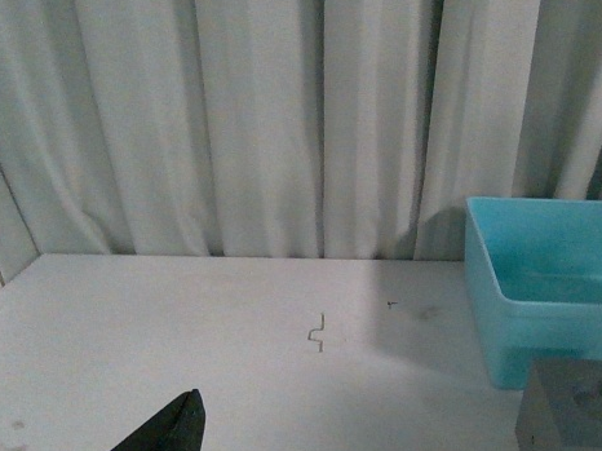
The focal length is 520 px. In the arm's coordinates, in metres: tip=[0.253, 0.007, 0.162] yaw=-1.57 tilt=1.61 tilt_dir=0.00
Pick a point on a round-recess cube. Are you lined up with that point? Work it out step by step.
Round-recess cube: pixel (583, 443)
Where the gripper would land if lowered straight down: below the image
Offset right in the image ≈ 0.141 m
Offset up in the image ≈ 0.159 m
Image right, in the arm's axes = (cos(yaw), sin(yaw)) = (cos(-1.57), sin(-1.57)) = (0.001, -1.000)
Image up, in the arm's axes = (-sin(yaw), cos(yaw)) = (1.000, 0.001)
Move = offset right × image right + offset up × image up = 0.141 × (0.001, -1.000) + 0.159 × (1.000, 0.001) = (0.159, -0.141) m
Goal = tip + move = (0.253, 0.007) + (0.159, -0.141) = (0.412, -0.134) m
Length of the move = √(0.159² + (-0.141)²) = 0.213 m
Lined up (within 0.02 m)? 0.213 ≥ 0.02, so no
